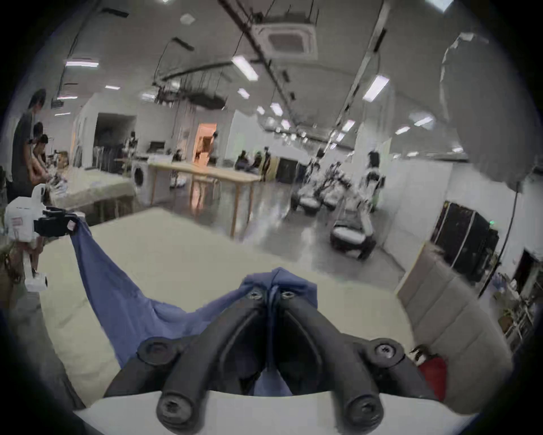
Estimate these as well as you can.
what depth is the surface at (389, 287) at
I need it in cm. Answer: 154.3 cm
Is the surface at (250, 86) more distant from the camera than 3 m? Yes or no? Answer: yes
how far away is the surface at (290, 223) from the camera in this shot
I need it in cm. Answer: 303.9 cm
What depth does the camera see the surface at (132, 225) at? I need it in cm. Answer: 85.2 cm
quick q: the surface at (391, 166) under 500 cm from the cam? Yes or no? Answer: yes
